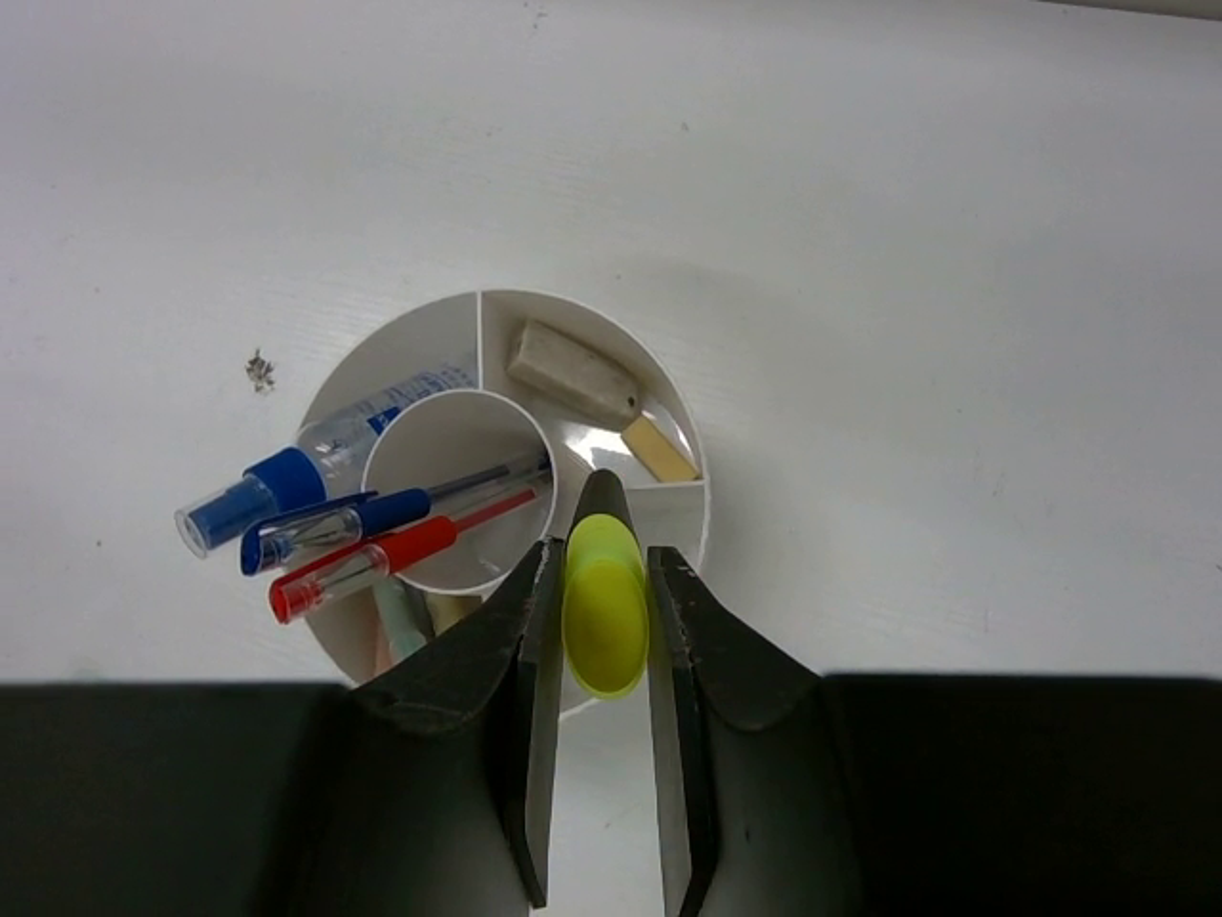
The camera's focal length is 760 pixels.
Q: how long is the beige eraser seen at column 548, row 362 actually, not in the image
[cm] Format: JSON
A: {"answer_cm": 5.1}
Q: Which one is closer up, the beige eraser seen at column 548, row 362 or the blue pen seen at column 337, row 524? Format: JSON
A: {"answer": "blue pen"}
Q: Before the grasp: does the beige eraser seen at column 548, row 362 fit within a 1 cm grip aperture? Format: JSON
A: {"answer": false}
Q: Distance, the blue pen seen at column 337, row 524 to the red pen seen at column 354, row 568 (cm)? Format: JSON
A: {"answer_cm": 1.4}
